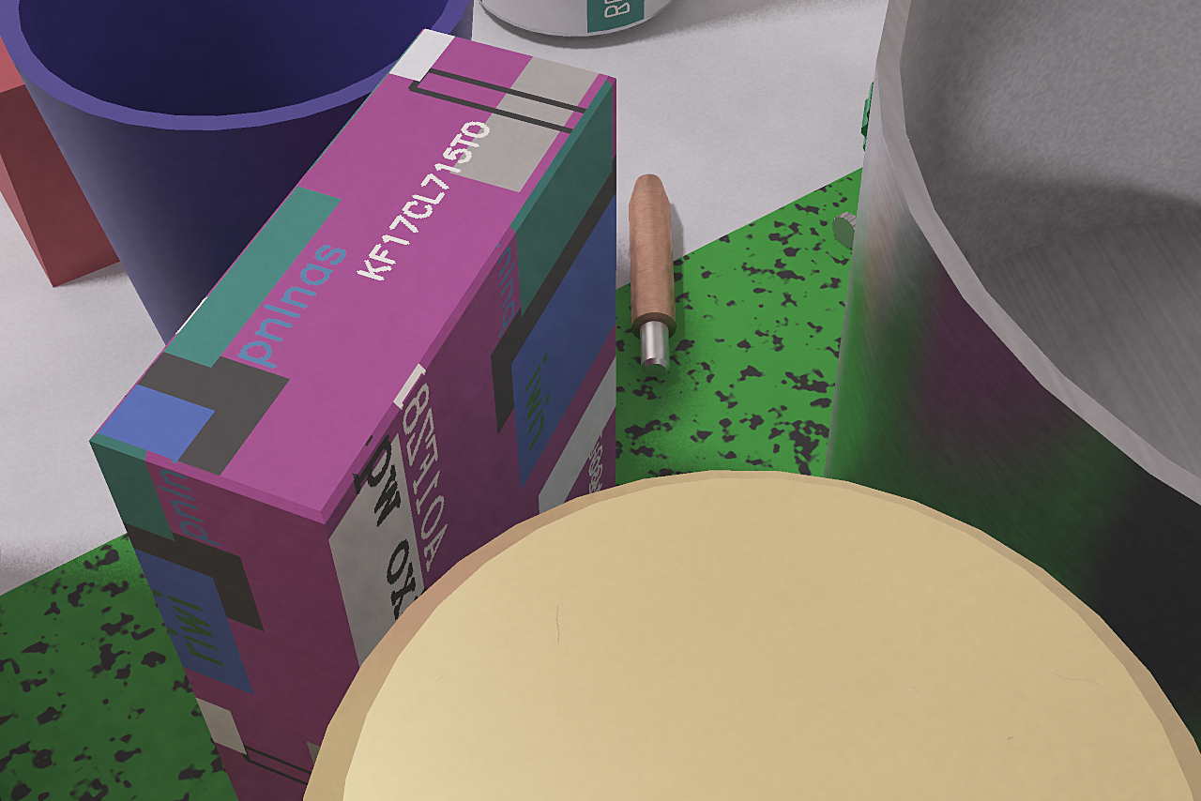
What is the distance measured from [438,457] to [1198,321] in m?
0.179

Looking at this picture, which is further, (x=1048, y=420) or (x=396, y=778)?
(x=1048, y=420)

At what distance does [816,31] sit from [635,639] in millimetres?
266

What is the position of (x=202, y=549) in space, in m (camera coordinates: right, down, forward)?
(-0.044, 0.017, 0.170)

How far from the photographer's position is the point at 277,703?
0.194 metres

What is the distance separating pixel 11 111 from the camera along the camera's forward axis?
0.919ft

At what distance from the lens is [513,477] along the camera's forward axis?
0.211 metres

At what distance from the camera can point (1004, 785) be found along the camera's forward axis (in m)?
0.119

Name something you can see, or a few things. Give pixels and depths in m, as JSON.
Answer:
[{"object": "plug", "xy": [651, 274], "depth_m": 0.299}]

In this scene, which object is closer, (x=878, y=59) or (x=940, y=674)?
(x=940, y=674)

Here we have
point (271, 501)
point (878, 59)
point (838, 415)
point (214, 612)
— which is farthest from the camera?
point (838, 415)

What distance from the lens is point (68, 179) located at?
29.7 centimetres

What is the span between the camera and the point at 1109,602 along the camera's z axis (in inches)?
6.89

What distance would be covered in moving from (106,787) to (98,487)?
0.202 feet

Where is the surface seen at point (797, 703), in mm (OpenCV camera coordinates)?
(16, 25, 124)

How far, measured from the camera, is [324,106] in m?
0.210

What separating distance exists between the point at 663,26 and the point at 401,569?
0.221 m

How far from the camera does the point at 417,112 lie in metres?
0.196
